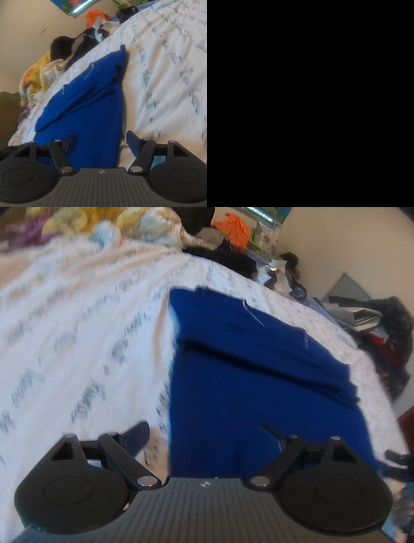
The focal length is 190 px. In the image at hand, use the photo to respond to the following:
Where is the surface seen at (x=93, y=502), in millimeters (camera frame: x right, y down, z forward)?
(-34, 38, 43)

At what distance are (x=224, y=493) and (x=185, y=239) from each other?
0.711 m

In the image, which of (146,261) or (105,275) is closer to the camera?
(105,275)

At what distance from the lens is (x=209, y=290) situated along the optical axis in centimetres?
36.2

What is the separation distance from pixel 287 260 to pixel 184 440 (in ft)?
9.551

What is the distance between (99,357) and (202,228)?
0.878 meters

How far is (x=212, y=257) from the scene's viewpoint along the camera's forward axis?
1.892ft

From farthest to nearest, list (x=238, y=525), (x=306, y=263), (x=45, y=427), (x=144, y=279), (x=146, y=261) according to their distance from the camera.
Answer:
(x=306, y=263), (x=146, y=261), (x=144, y=279), (x=45, y=427), (x=238, y=525)

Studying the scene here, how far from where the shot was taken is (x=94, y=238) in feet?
1.195

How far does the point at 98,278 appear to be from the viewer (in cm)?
25.0

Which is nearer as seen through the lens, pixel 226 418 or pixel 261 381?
pixel 226 418

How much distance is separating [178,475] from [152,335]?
0.159 metres

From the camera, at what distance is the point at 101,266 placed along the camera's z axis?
26.9cm

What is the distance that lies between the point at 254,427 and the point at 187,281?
0.327 metres

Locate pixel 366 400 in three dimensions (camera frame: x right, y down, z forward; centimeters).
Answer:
(48.0, 5.8, 41.1)

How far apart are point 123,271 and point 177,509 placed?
0.370 m

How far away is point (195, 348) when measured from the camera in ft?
0.754

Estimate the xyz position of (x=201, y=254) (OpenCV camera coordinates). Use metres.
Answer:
(-0.006, -0.442, 0.567)

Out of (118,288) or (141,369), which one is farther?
(118,288)

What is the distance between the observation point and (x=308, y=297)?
0.871 m

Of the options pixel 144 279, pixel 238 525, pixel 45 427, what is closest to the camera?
pixel 238 525

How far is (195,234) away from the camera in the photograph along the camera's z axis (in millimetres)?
678

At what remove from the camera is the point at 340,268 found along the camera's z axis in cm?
168.3
